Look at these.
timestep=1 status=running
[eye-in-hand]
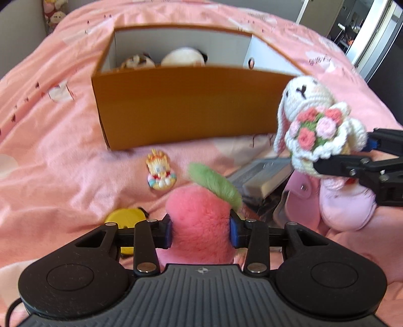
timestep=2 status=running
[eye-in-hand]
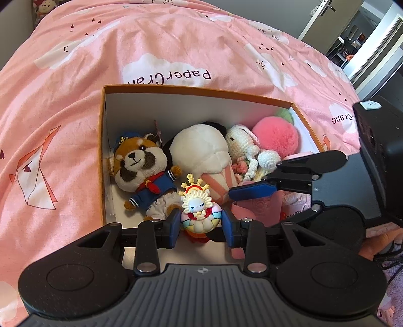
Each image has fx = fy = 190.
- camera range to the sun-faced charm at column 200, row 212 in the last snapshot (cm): 14.7
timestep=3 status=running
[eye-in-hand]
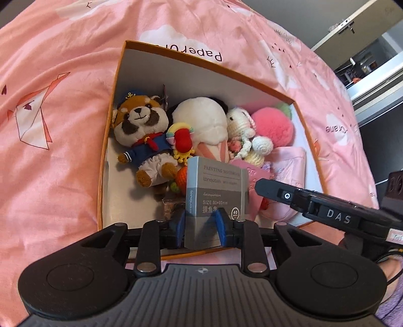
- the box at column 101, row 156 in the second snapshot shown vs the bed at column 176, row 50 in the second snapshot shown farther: bed
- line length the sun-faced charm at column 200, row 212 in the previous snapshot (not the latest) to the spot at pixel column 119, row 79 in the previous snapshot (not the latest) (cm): 30.5
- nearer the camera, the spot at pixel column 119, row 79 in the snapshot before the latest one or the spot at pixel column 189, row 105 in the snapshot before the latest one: spot at pixel column 189, row 105 in the snapshot before the latest one
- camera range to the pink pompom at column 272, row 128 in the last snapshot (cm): 28.6
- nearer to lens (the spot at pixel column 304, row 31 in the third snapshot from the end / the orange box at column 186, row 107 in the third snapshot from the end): orange box at column 186, row 107 in the third snapshot from the end
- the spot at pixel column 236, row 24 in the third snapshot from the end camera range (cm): 52.6
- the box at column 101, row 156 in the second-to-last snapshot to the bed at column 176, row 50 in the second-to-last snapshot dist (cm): 30.8
